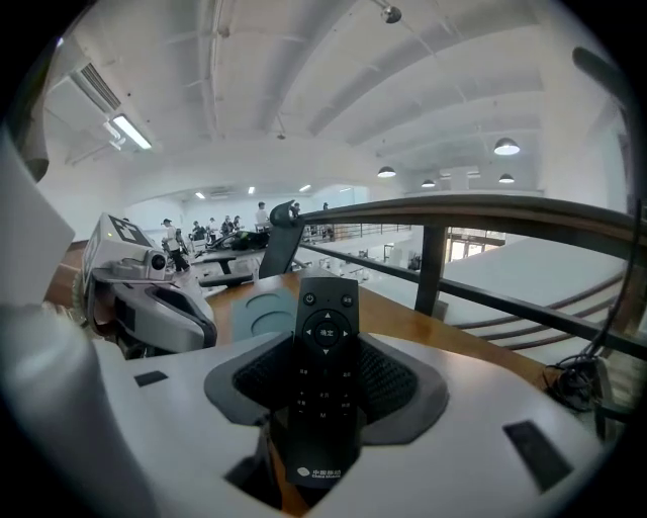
Q1. How far apart are the remote control at pixel column 324, row 369 and the surface at column 304, row 124 in real space, point to point? Answer in a sentence.
A1. I get 4820 mm.

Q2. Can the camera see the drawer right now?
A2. Nope

Q3. Estimate the distance that separates the surface at column 283, row 294 and the surface at column 203, row 318. Tell me briefly.
A3. approx 268 mm

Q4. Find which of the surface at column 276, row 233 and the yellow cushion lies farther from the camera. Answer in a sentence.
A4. The camera can't see the yellow cushion from here.

Q5. Along the viewing direction, how far away is the surface at column 391, row 362? Tell me briefly.
A5. 62 mm, roughly.

